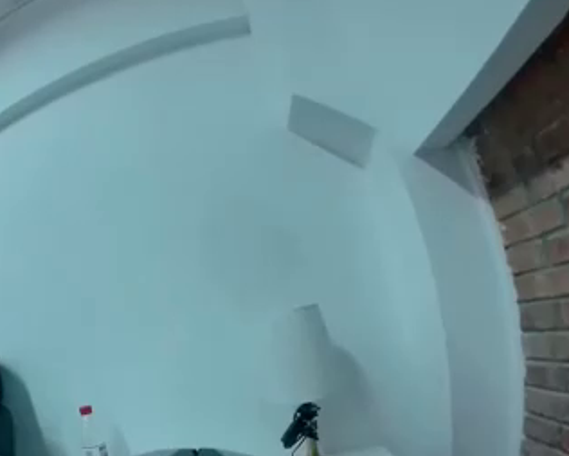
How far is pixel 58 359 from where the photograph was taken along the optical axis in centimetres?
54.8

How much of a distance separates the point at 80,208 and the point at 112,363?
0.510 m

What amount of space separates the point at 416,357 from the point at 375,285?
206 mm

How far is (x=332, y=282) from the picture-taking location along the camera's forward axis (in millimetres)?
715

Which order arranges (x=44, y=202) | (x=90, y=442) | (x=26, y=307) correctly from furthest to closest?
(x=44, y=202)
(x=26, y=307)
(x=90, y=442)

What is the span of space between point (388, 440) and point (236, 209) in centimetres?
73.7

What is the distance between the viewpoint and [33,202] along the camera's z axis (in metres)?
0.722

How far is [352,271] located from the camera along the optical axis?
730 mm

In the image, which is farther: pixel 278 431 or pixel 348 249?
pixel 348 249

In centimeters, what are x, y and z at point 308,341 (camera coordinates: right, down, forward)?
(5.3, 20.5, 48.8)

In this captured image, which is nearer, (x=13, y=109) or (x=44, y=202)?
(x=44, y=202)

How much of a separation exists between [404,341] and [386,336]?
0.173ft

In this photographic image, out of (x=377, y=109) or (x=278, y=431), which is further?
(x=377, y=109)

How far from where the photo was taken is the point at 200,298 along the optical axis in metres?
0.664

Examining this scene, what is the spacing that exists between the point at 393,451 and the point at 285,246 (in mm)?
616

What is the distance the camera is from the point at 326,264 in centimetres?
73.0

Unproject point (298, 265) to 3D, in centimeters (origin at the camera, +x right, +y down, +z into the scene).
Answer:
(3.6, 9.6, 72.0)

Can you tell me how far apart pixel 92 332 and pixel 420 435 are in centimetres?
94.3

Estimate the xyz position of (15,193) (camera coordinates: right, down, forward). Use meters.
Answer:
(-0.965, -0.209, 0.730)

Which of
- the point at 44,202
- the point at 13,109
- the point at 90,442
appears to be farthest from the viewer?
the point at 13,109

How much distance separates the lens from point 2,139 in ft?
2.694

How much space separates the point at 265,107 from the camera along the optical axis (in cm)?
89.4

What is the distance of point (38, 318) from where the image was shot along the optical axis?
58.4 cm
